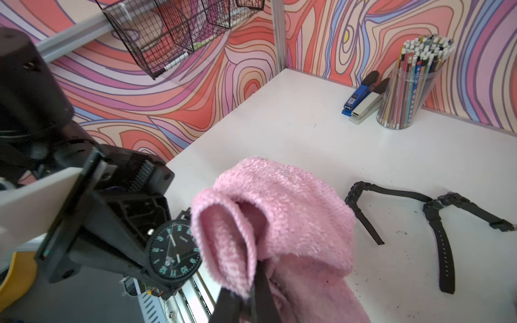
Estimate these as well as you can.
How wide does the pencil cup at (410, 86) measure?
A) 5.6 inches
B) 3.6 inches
B
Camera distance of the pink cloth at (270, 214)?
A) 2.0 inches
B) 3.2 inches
B
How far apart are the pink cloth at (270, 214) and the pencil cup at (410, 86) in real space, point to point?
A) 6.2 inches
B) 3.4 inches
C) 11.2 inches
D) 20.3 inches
D
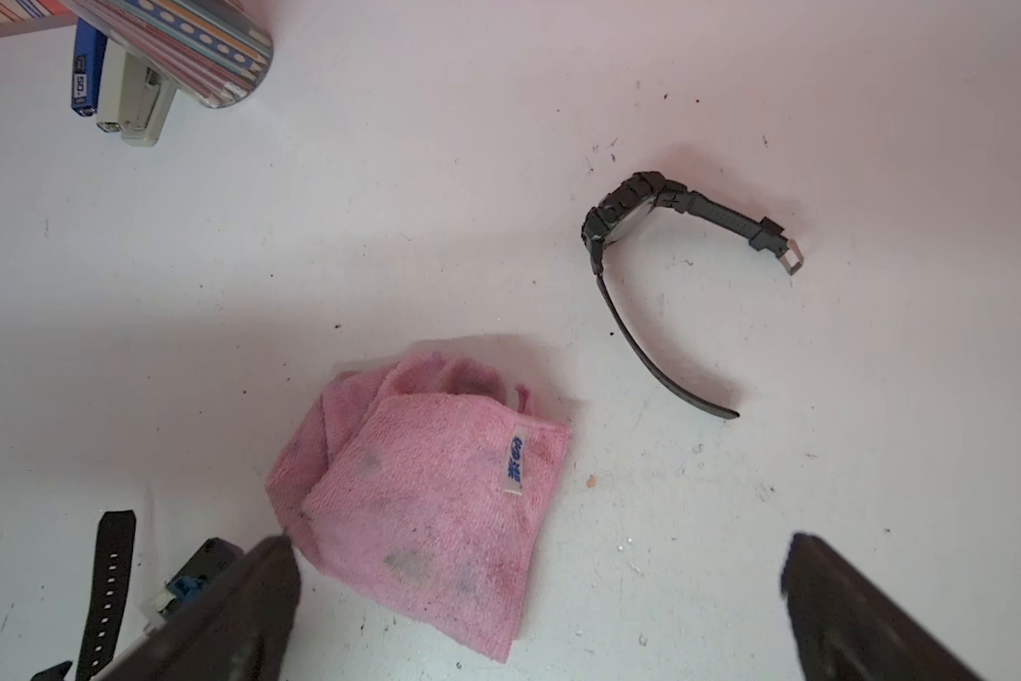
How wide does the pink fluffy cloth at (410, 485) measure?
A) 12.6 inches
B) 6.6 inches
B
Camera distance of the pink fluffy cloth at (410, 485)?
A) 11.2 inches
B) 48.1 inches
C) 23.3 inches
A
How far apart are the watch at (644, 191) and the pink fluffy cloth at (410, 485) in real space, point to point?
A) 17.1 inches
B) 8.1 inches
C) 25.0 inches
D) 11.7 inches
B
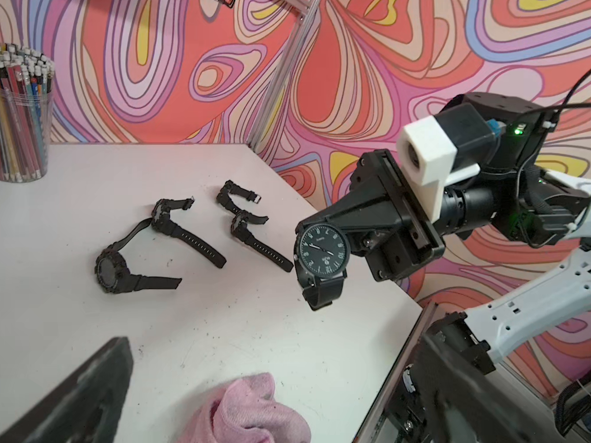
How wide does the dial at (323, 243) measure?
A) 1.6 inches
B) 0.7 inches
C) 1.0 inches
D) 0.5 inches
A
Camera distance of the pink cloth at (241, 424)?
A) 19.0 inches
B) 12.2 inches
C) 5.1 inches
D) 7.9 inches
B
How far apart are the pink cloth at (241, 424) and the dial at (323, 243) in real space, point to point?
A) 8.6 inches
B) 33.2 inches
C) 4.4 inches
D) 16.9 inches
A
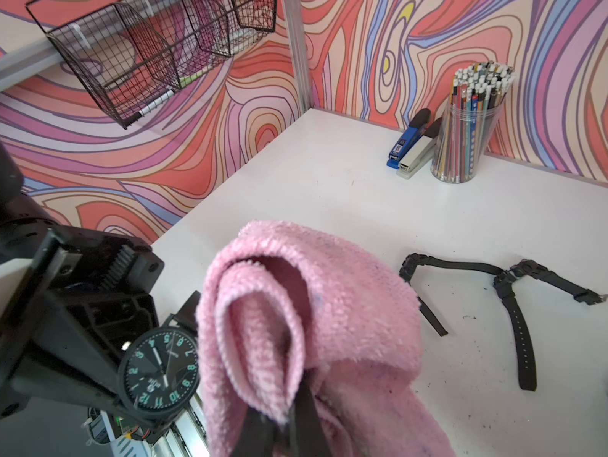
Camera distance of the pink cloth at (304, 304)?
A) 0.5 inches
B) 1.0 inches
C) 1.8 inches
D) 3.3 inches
D
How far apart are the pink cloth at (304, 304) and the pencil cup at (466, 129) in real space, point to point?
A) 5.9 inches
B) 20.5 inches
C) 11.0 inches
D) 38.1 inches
B
